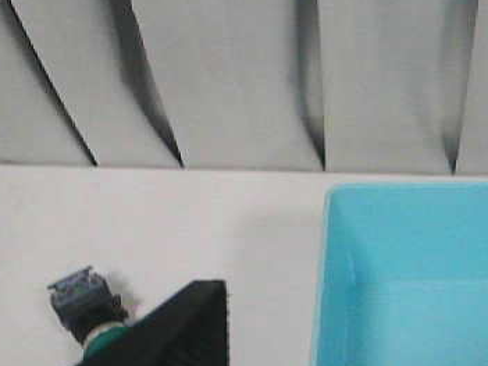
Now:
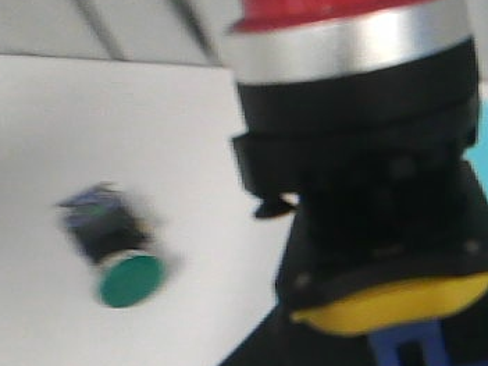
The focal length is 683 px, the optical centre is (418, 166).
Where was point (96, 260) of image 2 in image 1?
[81, 338]
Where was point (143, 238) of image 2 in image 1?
[122, 316]
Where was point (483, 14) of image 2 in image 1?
[415, 117]
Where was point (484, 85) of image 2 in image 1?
[420, 177]
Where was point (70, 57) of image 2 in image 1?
[51, 164]
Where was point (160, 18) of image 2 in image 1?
[138, 127]
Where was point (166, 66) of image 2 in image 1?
[139, 169]
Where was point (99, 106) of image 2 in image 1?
[78, 205]
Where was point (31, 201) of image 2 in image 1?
[15, 289]
